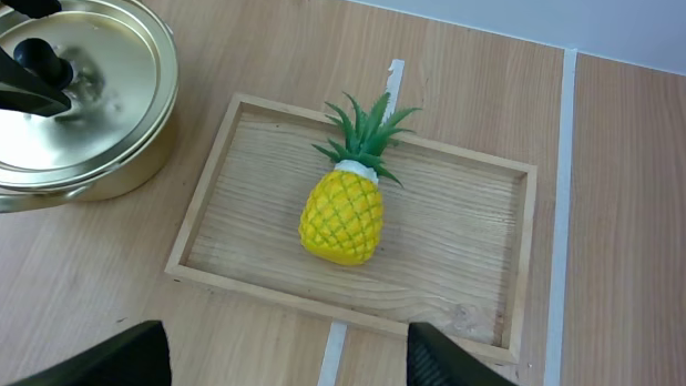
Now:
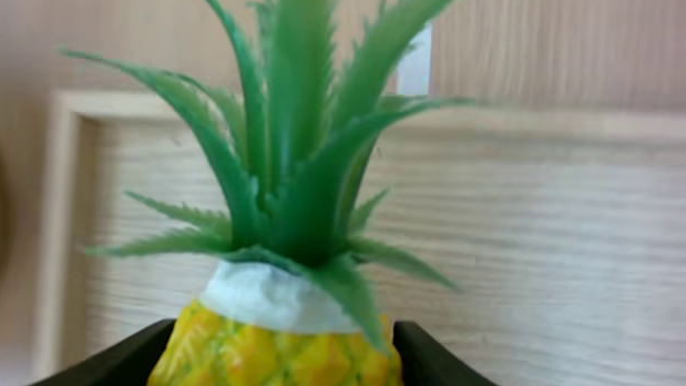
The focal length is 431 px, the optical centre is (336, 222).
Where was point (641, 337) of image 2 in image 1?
[462, 234]
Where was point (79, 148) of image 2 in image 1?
[235, 115]
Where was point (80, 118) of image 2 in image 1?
[239, 104]
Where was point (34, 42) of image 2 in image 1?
[210, 73]
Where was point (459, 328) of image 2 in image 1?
[390, 221]
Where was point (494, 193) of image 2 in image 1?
[410, 170]
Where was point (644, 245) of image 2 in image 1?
[465, 199]
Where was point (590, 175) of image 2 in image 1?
[447, 170]
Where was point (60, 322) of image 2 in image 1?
[207, 184]
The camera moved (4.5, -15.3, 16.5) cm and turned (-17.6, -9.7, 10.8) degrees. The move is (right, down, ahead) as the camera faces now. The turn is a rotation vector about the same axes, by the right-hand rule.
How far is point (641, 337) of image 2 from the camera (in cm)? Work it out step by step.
Same point in image 1: (462, 234)
Lens distortion: small
Without the rotation = (462, 234) rotated by (17.6, 9.7, -10.8) degrees = (542, 60)
Disparity in y = 60 − 337 = -277 px
Pixels from centre = 60 − 222 = -162 px
Depth = (focal length × move down − pixels from centre × move ahead) / disparity = (431 × (-15.3) − (-162) × 16.5) / (-277) = (-6594.3 − (-2673)) / (-277) = -3921.3 / (-277) = 14.2 cm
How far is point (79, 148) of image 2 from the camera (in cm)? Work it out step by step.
Same point in image 1: (235, 115)
Lens distortion: small
Without the rotation = (235, 115) rotated by (17.6, 9.7, -10.8) degrees = (269, -19)
Disparity in x = 269 − 79 = 190 px
Pixels from centre = 269 − 336 = -67 px
Depth = (focal length × move right − pixels from centre × move ahead) / disparity = (431 × 4.5 − (-67) × 16.5) / 190 = (1939.5 − (-1105.5)) / 190 = 3045 / 190 = 16.0 cm
